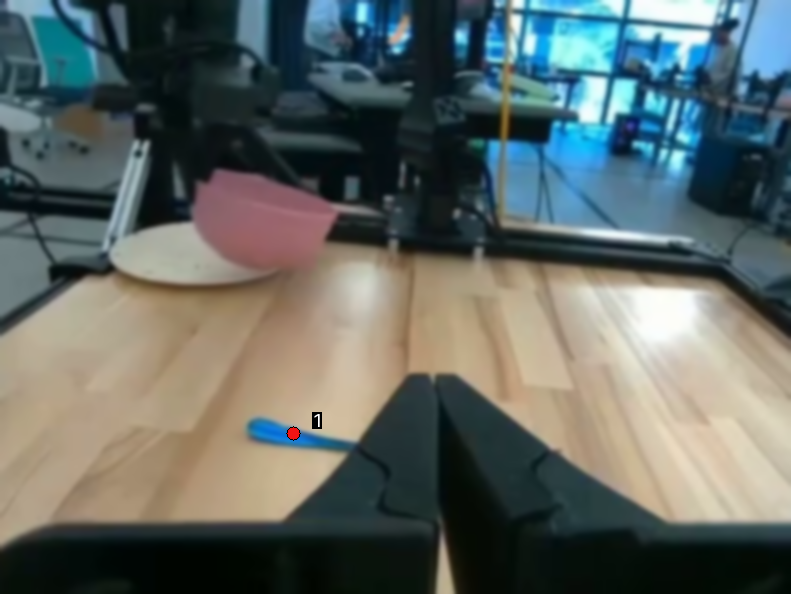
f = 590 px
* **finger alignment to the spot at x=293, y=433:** Left: 72 mm, then down: 170 mm
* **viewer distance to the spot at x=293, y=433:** 399 mm
